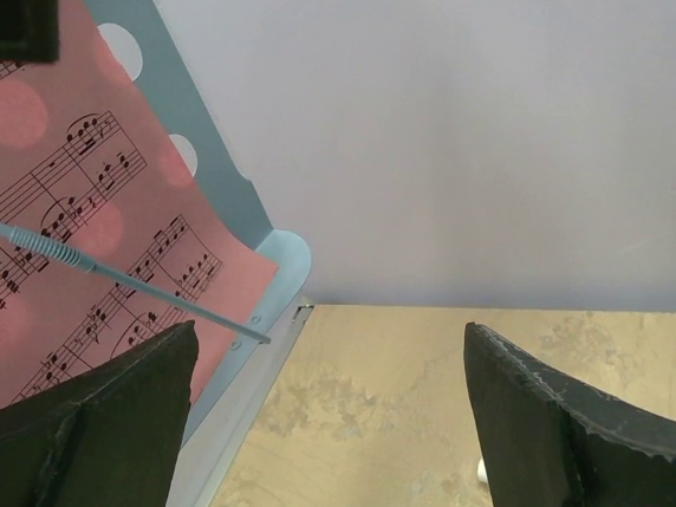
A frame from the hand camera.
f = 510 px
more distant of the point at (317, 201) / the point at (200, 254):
The point at (317, 201)
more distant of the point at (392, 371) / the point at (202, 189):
The point at (392, 371)
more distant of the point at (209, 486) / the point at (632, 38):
The point at (209, 486)
